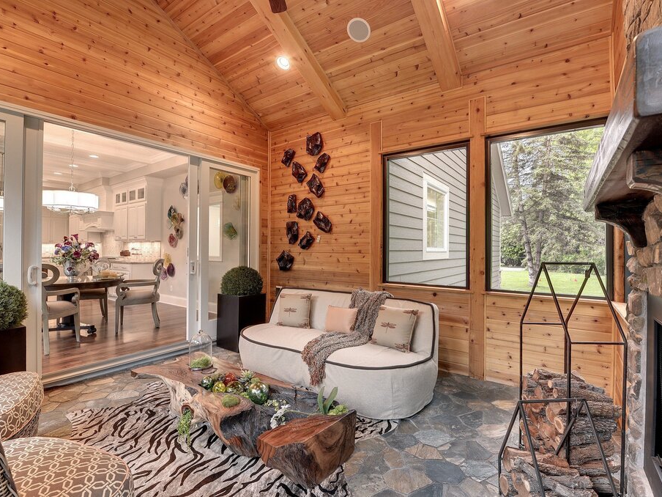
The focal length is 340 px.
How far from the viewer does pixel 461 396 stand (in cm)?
300

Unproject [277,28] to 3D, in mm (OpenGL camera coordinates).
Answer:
(-576, 2355, -3621)

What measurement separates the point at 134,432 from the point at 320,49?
13.3 ft

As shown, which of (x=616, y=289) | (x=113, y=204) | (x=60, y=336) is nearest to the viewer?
(x=616, y=289)

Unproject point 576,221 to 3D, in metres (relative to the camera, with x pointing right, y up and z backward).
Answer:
(2.21, 0.24, -3.04)

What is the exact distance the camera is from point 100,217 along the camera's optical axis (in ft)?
25.7

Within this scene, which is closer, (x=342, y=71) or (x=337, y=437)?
(x=337, y=437)

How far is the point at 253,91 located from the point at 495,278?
12.9 feet

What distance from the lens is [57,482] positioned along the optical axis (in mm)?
1120

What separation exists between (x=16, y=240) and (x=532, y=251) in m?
4.69

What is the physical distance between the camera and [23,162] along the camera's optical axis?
298cm

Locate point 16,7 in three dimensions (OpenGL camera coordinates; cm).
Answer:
(-273, 209, -294)

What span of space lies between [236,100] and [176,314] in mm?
3968

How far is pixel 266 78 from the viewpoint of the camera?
176 inches

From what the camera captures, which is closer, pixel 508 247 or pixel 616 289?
pixel 616 289

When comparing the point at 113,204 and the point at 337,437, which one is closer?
the point at 337,437

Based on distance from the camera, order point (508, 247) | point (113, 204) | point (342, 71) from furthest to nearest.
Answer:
point (113, 204), point (342, 71), point (508, 247)

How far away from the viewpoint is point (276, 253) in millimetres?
5187

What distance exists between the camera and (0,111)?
2.87m

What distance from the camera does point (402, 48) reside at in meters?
3.54

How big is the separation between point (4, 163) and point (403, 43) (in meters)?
3.85

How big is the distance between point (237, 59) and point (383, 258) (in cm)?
315

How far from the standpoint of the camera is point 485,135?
3432 mm
